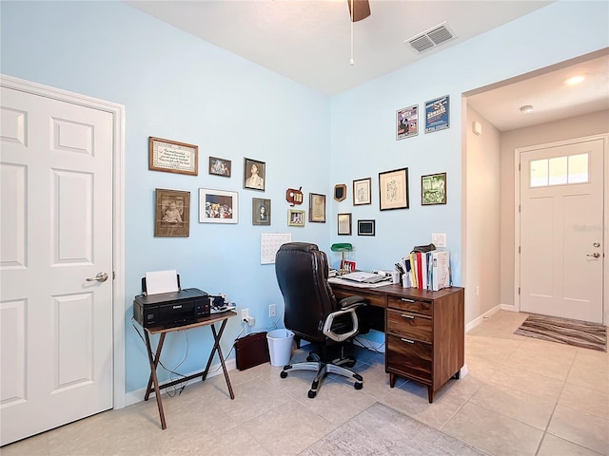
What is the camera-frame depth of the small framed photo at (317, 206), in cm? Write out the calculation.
Edges: (317, 193), (316, 223)
Real size across the view ≈ 34.4 cm
Size in the image = √((317 - 316)² + (223 - 193)²) = 30 px
Focal length ≈ 300 px
Depth = focal length · real size / size in the image = 300 · 34.4 / 30 = 344.0 cm
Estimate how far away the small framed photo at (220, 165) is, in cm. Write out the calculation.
Edges: (208, 167), (231, 167)
Real size across the view ≈ 20.2 cm
Size in the image = 231 - 208 = 23 px
Depth = focal length · real size / size in the image = 300 · 20.2 / 23 = 263.5 cm
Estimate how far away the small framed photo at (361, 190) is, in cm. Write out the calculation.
Edges: (361, 178), (361, 205)
Real size across the view ≈ 29.3 cm
Size in the image = 205 - 178 = 27 px
Depth = focal length · real size / size in the image = 300 · 29.3 / 27 = 325.6 cm
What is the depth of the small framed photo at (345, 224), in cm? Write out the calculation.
Edges: (344, 213), (344, 235)
Real size across the view ≈ 26.2 cm
Size in the image = 235 - 213 = 22 px
Depth = focal length · real size / size in the image = 300 · 26.2 / 22 = 357.3 cm
